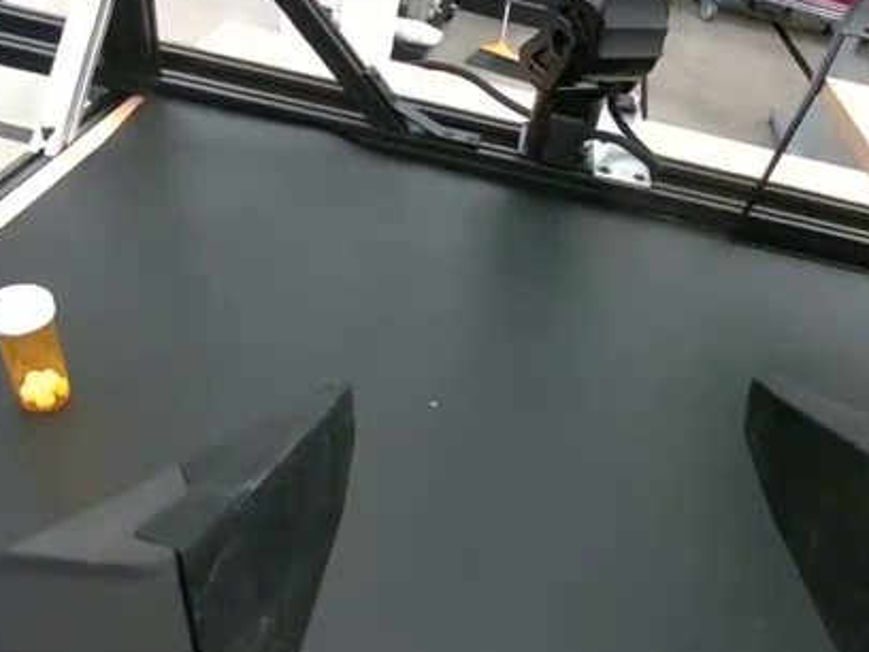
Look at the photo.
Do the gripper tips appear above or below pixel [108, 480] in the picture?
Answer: In the picture, the gripper tips are above pixel [108, 480].
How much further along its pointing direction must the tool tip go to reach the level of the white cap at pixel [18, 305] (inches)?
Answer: About 7.2 inches, forward only.
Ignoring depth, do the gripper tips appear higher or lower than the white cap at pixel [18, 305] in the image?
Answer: The gripper tips are lower in the image.
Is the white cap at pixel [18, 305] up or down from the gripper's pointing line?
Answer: It's down.
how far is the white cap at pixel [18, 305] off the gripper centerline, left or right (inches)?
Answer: Probably 8.5 inches left.
